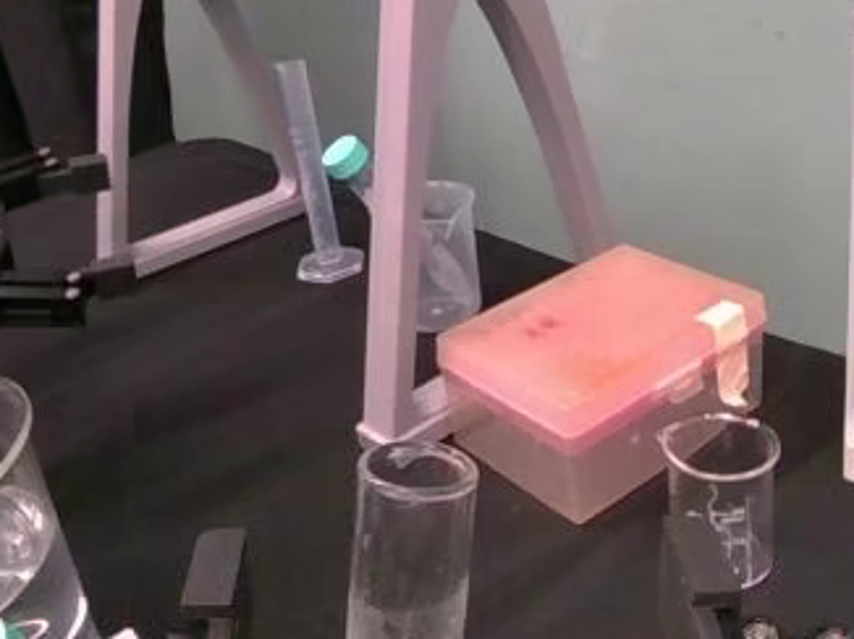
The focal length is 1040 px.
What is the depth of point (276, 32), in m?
1.287
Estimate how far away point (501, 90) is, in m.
0.992
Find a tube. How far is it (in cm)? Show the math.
Pixel: (407, 598)
Endpoints: (346, 609), (464, 618)
Apparent size = sqrt((464 - 346)^2 + (618 - 609)^2) = 118 px
Physical size ≈ 1.7 cm
Distance = focal length * physical size / apparent size = 1040 * 1.7 / 118 = 15.0 cm
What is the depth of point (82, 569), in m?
0.417
